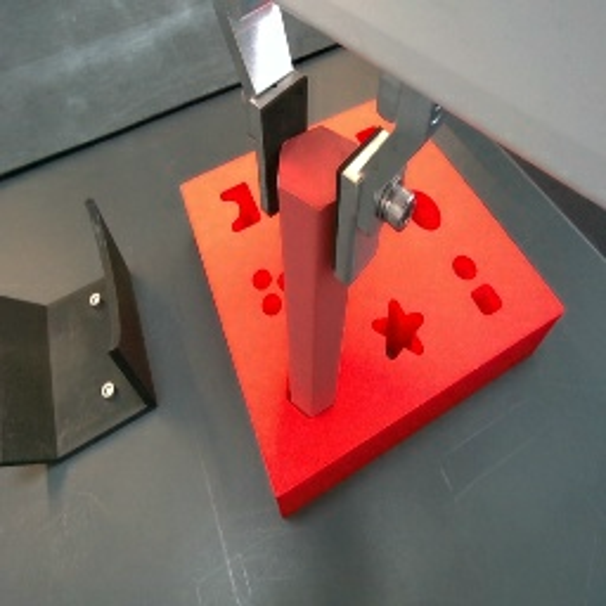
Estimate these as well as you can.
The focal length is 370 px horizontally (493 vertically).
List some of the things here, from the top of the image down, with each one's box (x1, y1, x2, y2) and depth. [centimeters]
1. red block with holes: [182, 144, 563, 516]; 26.8 cm
2. black metal bracket: [0, 201, 156, 466]; 30.5 cm

